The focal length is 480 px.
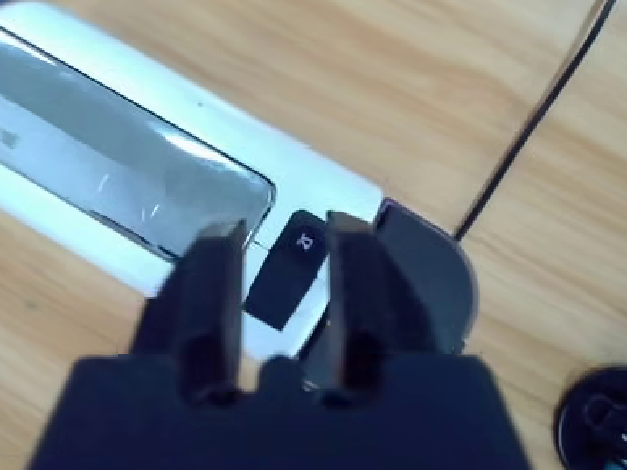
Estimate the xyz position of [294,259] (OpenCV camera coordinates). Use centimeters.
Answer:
(-0.7, 1.0, 19.0)

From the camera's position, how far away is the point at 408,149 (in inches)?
16.25

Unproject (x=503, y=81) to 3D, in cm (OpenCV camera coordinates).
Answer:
(15.8, -12.8, 41.5)

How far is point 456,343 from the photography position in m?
0.243

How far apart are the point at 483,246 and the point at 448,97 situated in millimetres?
129

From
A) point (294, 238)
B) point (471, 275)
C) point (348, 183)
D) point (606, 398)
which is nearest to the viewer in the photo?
point (294, 238)

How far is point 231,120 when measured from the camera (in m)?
0.212

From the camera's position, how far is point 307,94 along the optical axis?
41.4cm

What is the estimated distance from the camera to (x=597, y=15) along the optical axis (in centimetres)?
41.6

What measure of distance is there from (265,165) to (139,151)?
51mm

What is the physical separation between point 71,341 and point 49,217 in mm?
245

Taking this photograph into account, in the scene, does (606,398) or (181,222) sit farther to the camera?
(606,398)

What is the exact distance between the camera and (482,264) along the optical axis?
41.0 cm

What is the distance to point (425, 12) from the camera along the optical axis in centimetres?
41.7

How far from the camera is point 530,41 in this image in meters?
0.416

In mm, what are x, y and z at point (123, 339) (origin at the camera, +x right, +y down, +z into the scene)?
(-165, 91, 406)

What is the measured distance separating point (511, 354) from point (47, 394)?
0.399 m

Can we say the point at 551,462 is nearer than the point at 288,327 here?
No

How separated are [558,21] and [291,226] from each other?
35.6 centimetres

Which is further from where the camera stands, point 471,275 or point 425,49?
point 425,49

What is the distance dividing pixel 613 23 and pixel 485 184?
171 mm

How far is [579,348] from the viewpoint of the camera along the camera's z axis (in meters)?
0.408

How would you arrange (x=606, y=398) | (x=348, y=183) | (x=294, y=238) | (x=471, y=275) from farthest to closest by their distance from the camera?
(x=606, y=398), (x=471, y=275), (x=348, y=183), (x=294, y=238)
